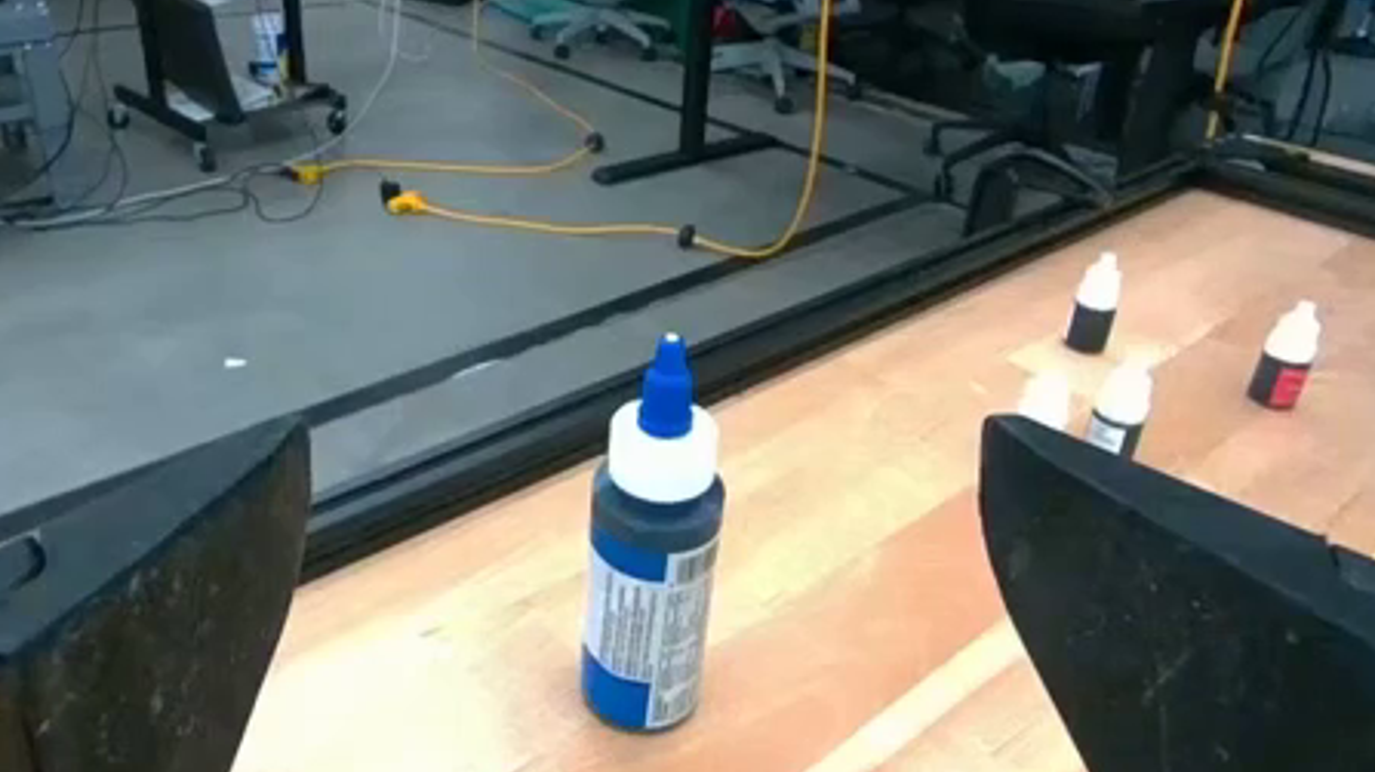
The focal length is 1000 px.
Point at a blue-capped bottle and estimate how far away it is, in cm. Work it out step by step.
Location: (656, 487)
Edges: (592, 525), (714, 541)
Span in pixels = sqrt((714 - 592)^2 + (541 - 525)^2) = 123 px
Real span: about 3.1 cm
Depth = focal length * real span / span in pixels = 1000 * 3.1 / 123 = 25.2 cm
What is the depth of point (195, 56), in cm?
280.6
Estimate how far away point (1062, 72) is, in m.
3.443
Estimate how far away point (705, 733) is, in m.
0.282
